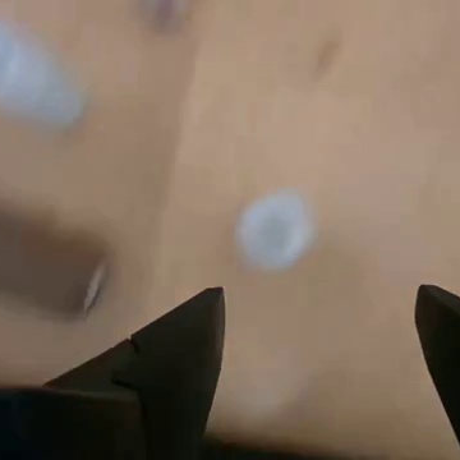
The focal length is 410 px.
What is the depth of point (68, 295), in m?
0.233
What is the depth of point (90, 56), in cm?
23.2
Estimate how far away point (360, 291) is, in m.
0.233
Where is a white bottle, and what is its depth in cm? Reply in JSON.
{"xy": [9, 72], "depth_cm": 23.2}
